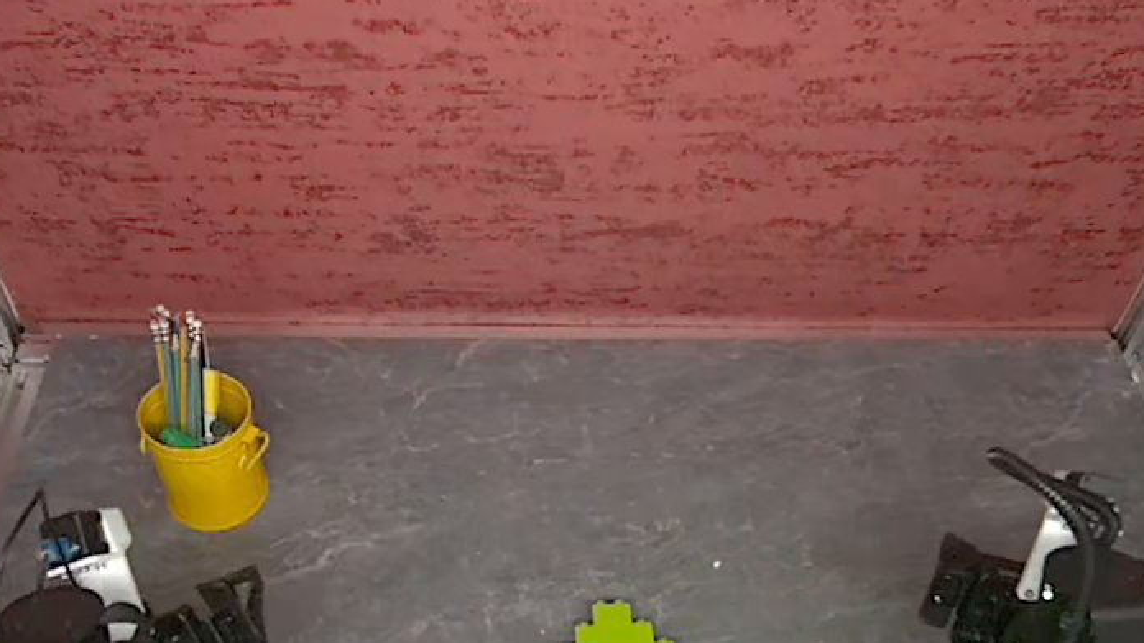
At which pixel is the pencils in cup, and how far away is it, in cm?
(183, 375), 100.3 cm
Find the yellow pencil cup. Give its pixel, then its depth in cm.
(216, 466), 101.4 cm
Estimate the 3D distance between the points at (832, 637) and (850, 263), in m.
0.391
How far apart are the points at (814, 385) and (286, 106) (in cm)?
57.4
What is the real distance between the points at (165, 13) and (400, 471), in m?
0.442
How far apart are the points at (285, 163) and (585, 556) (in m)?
0.453
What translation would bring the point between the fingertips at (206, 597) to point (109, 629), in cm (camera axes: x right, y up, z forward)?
-0.8, 0.5, -18.3
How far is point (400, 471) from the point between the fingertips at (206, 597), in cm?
28.8
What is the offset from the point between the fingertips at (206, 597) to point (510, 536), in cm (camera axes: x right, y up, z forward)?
22.1, 2.9, 21.2
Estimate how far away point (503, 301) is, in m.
1.238
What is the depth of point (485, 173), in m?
1.101
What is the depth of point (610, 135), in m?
1.062
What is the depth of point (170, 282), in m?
1.210
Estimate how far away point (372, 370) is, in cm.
120.7
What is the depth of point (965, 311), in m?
1.246
